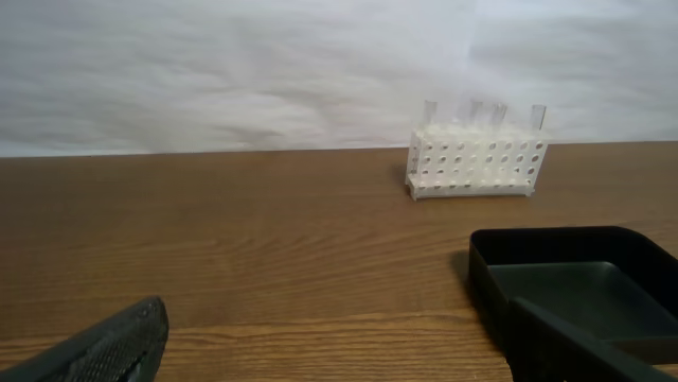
Operator: How far would my fingertips travel in a straight line to get to the translucent white rack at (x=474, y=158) (m)?
Robot: 0.412 meters
